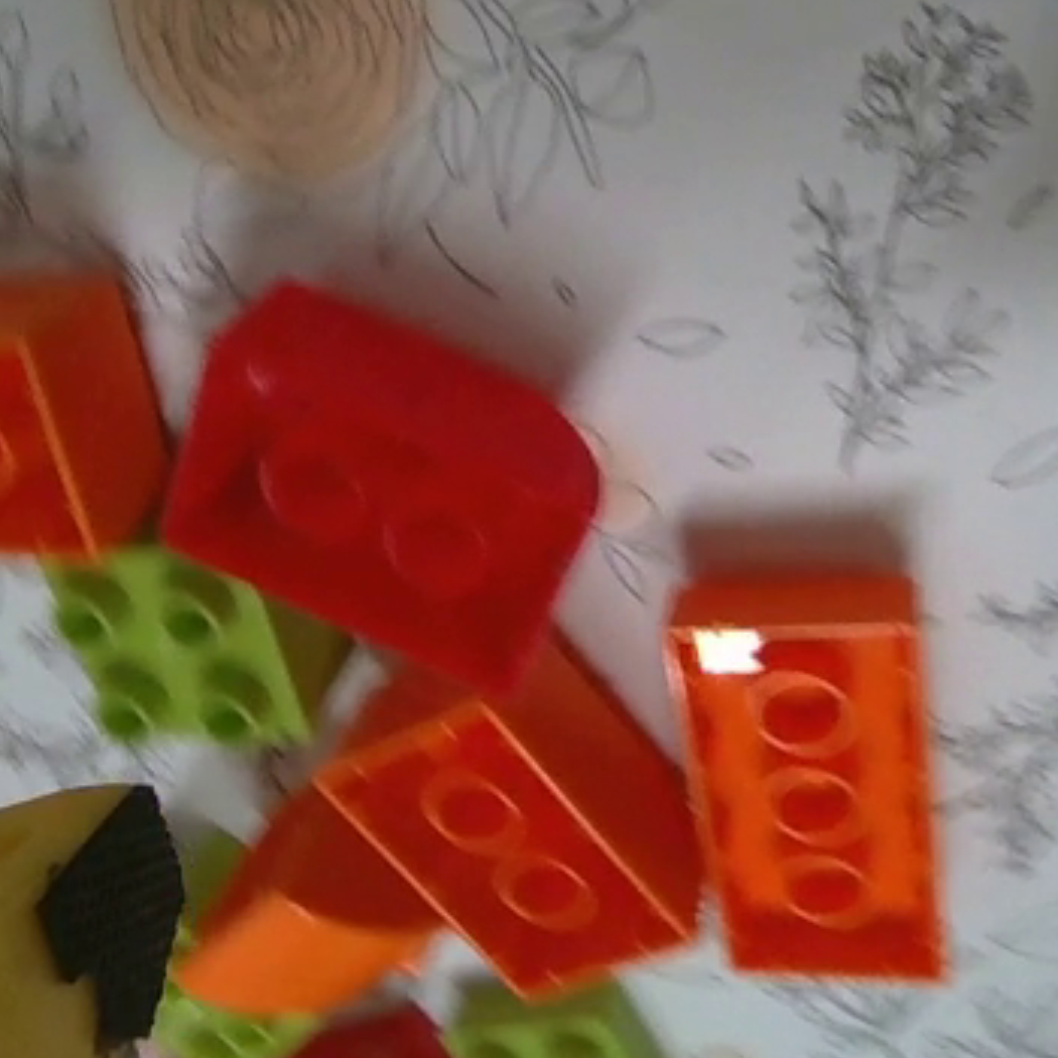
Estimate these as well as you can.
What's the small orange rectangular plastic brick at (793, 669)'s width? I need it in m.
0.031 meters or so.

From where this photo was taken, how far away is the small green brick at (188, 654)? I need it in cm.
15.5 centimeters from the camera.

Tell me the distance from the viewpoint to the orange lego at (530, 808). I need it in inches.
Somewhere near 6.1 inches.

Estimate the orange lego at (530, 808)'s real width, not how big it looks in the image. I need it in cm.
Probably around 3.7 centimeters.

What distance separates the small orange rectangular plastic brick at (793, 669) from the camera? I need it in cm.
Depth: 14.6 centimeters.

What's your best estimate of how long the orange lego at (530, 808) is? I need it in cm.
My estimate is 5.2 centimeters.

